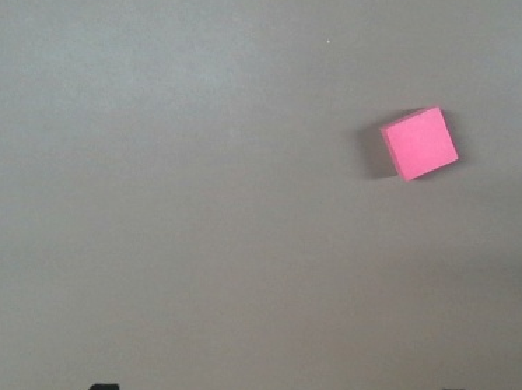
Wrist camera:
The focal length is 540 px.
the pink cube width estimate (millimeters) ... 64
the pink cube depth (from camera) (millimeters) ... 562
